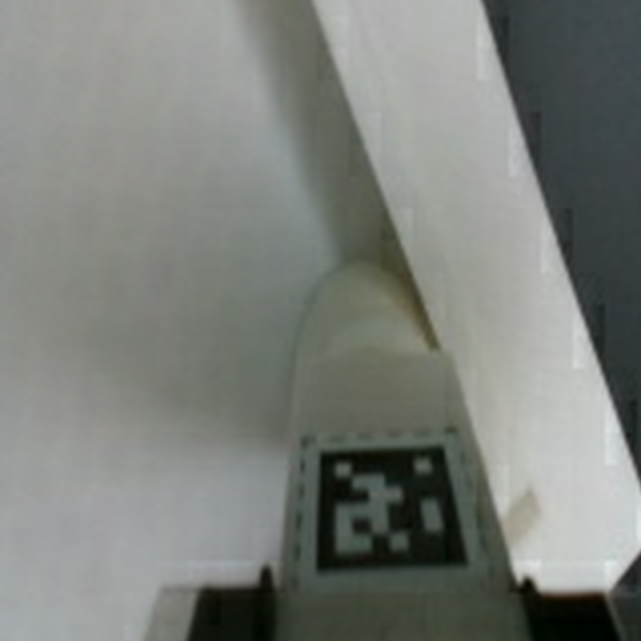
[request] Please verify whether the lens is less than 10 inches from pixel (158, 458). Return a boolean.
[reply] True
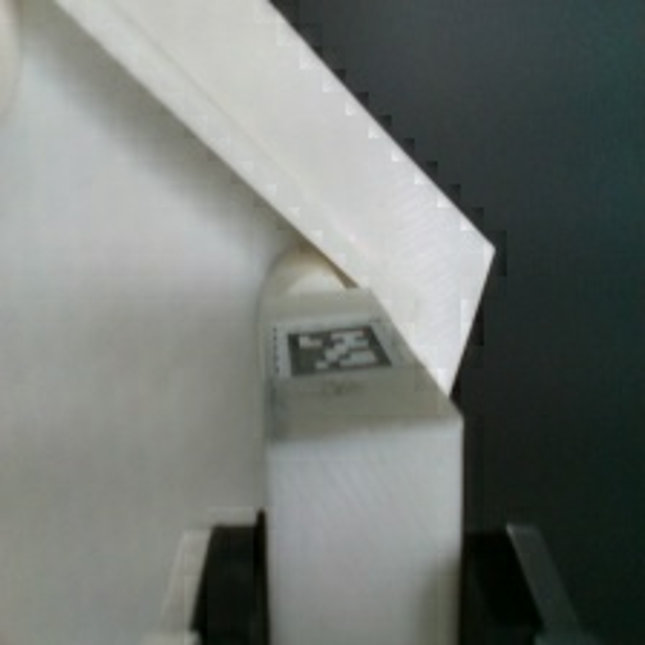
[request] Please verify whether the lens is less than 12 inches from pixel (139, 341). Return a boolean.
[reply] True
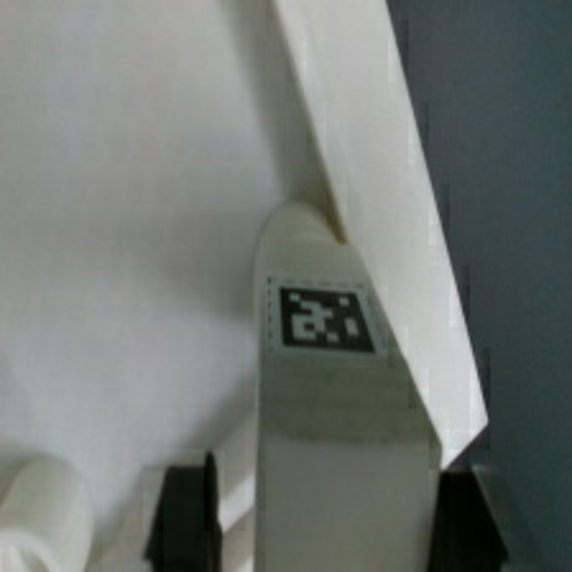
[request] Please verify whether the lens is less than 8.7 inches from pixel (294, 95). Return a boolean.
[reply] True
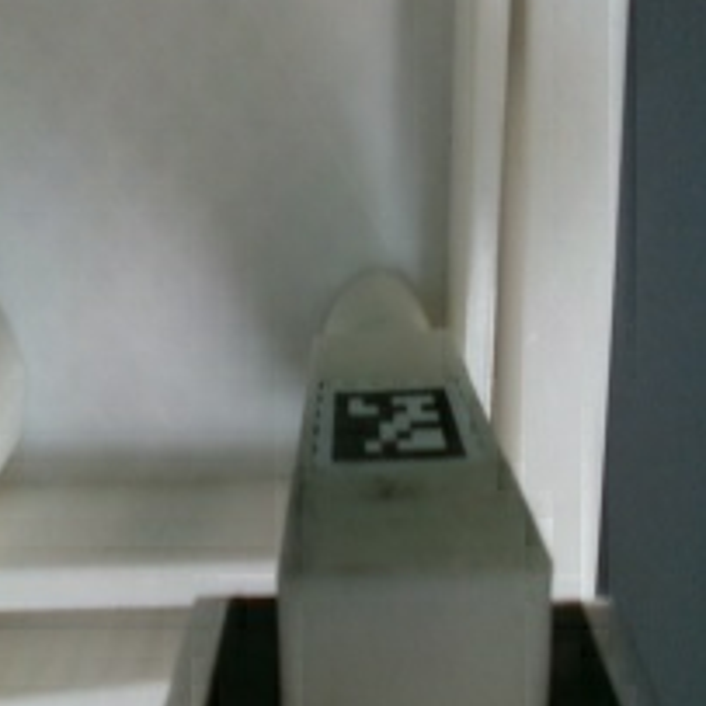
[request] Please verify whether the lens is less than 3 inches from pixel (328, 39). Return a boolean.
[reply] False
